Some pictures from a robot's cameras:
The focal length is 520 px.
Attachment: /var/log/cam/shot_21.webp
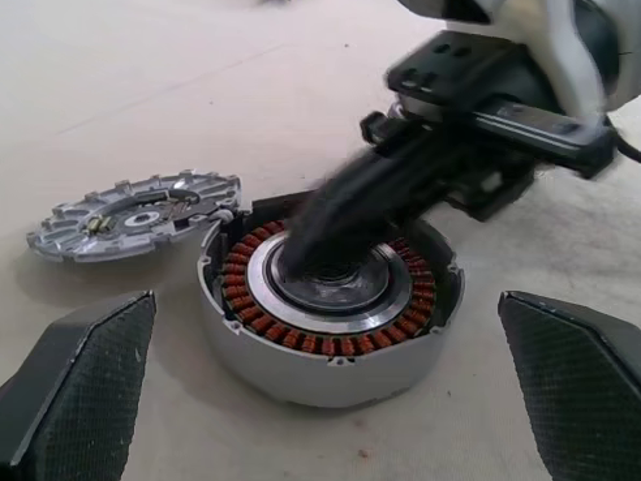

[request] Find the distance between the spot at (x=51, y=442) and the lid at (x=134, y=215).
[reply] 153 millimeters
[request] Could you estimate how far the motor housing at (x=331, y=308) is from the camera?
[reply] 162 millimeters
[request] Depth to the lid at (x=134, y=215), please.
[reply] 201 millimeters
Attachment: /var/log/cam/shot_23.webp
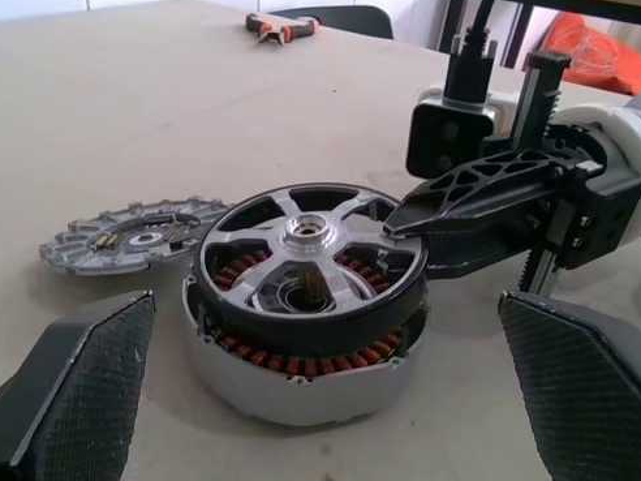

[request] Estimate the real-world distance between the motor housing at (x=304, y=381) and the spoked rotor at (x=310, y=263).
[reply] 40 millimeters
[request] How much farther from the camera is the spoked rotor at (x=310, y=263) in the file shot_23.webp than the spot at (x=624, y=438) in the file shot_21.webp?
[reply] 107 millimeters
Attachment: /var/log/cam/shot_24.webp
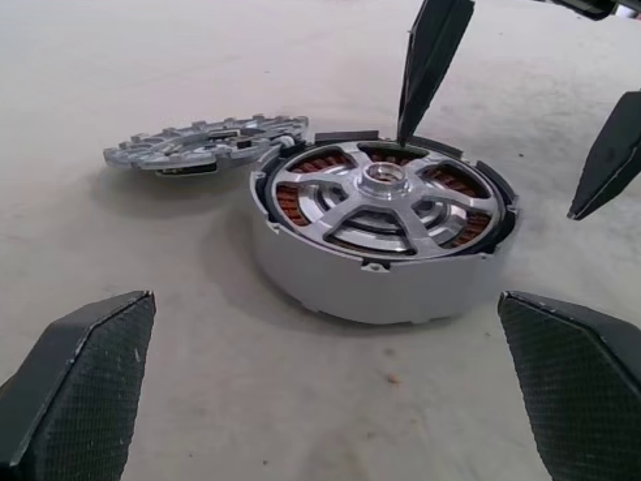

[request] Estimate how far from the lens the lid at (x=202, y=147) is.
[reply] 217 millimeters
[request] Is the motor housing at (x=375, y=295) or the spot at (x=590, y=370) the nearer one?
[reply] The spot at (x=590, y=370)
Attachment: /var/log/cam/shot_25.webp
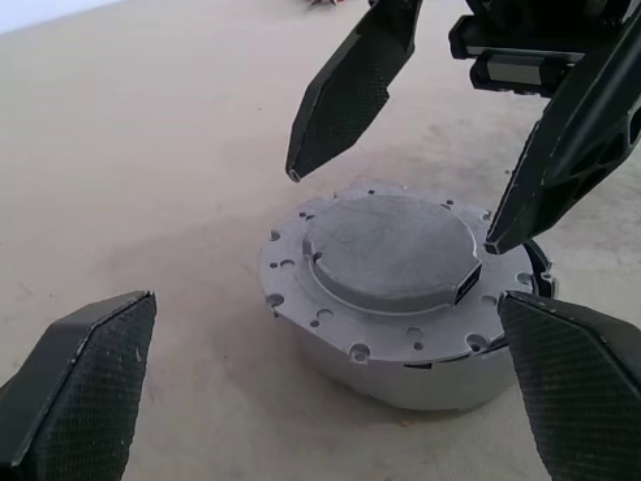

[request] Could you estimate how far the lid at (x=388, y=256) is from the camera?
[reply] 164 millimeters
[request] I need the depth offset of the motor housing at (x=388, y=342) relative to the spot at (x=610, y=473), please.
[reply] 76 millimeters
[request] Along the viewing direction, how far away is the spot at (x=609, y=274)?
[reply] 209 millimeters
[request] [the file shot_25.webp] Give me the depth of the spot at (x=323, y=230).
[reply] 177 millimeters
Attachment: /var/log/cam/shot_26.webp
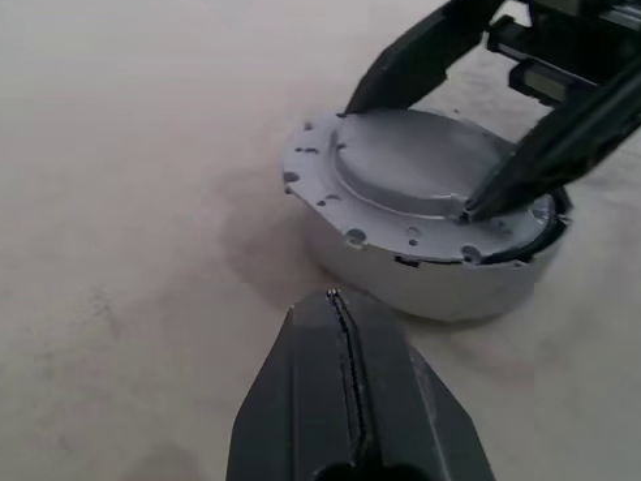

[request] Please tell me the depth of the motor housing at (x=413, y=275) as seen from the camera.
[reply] 160 millimeters
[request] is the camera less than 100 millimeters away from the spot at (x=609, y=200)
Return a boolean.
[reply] False
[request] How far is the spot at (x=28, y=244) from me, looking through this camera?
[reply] 177 millimeters
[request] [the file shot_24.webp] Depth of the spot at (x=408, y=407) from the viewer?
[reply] 145 millimeters
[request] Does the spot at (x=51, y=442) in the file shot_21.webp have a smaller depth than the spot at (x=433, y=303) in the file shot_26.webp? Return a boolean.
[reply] True
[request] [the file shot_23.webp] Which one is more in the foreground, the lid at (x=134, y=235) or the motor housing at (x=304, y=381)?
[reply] The motor housing
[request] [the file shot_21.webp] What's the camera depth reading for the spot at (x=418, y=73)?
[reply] 180 millimeters
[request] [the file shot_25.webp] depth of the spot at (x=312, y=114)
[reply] 179 millimeters
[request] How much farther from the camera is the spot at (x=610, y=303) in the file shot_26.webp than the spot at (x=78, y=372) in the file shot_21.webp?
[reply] 113 millimeters
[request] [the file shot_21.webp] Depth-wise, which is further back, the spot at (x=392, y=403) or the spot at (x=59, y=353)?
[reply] The spot at (x=392, y=403)
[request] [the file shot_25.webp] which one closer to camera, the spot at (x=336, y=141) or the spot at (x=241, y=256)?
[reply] The spot at (x=336, y=141)
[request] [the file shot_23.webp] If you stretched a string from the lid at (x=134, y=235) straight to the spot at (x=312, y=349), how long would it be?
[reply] 100 millimeters
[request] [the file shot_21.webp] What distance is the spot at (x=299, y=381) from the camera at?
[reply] 151 millimeters
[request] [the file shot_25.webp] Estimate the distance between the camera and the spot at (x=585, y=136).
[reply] 122 millimeters
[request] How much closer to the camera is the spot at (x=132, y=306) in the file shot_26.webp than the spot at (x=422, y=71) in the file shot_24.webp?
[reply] 36 millimeters
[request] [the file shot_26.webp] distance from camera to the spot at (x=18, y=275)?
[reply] 165 millimeters
